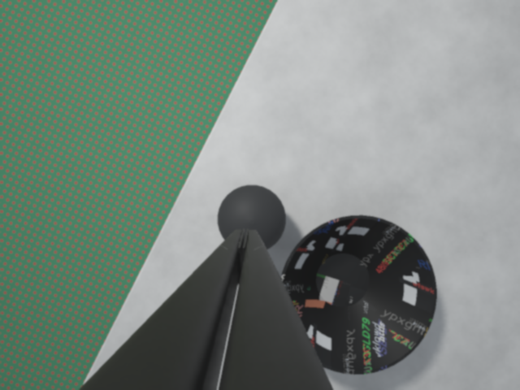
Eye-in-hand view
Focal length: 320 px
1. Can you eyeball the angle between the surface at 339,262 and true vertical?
approx. 90 degrees
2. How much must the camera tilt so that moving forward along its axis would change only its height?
approx. 2 degrees
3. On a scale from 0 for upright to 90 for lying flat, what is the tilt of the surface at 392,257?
approx. 41 degrees
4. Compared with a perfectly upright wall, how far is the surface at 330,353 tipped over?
approx. 38 degrees
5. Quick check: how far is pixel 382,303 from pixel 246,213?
approx. 178 millimeters
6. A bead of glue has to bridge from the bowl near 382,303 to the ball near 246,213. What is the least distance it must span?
approx. 17 millimeters
